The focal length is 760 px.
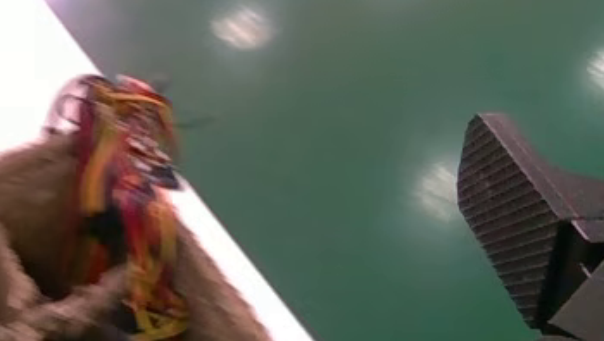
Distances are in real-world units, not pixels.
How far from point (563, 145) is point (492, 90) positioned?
0.241 meters

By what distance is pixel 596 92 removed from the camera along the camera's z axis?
2.244 metres

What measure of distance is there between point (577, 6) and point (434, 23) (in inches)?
19.78

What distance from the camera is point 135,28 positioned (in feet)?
7.253

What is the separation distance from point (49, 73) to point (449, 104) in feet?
4.555

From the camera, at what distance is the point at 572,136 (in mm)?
2097

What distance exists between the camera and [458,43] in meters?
2.334

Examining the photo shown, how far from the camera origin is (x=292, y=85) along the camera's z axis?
210.5 centimetres

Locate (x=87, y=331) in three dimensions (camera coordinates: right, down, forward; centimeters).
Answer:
(-12.3, 9.2, 42.6)

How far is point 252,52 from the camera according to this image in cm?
219.5

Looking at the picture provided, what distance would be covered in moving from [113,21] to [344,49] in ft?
2.298

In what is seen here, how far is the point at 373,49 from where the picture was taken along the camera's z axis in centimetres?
227.0

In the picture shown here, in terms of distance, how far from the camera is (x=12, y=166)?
17.52 inches

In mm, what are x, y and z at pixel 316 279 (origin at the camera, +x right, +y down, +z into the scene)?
(23, 229, 1663)

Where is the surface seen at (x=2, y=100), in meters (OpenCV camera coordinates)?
(-0.374, -0.085, 0.893)

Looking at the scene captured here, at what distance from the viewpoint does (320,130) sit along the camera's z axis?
1998 millimetres

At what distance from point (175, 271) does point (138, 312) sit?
0.030m

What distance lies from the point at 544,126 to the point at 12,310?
1884mm
